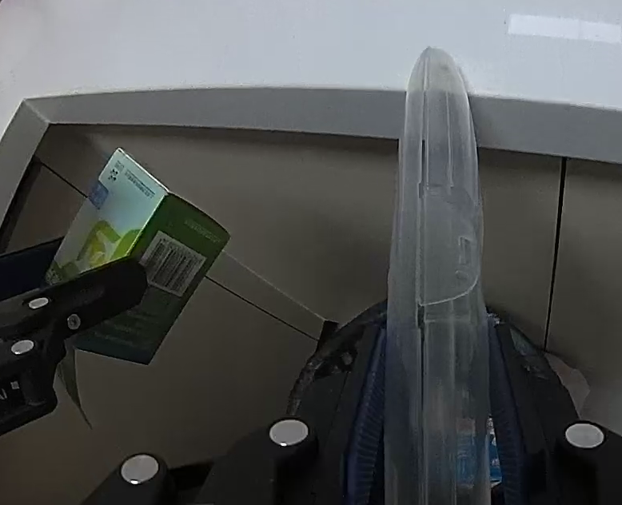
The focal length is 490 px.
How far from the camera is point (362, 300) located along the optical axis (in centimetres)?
69.2

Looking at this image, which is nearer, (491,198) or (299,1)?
(299,1)

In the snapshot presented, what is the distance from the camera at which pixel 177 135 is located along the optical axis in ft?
1.175

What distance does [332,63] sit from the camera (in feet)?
0.696

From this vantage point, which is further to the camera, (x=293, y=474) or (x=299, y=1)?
(x=299, y=1)

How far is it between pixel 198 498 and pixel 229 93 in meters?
0.207

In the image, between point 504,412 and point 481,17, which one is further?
point 481,17

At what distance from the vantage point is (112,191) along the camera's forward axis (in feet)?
0.625

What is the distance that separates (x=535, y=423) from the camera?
7.6 centimetres

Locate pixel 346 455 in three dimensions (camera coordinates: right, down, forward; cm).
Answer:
(0.4, 3.3, 7.6)

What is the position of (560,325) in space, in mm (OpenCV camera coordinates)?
(272, 85, 492)

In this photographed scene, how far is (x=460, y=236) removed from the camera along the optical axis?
0.124 meters

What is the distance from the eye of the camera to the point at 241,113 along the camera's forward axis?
25.5 centimetres

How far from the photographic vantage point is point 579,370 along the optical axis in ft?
2.264

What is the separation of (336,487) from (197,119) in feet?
0.806

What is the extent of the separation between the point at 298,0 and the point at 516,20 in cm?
12.0

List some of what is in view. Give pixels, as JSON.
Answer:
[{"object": "clear plastic lid", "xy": [433, 300]}]

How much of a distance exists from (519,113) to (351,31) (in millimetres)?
91
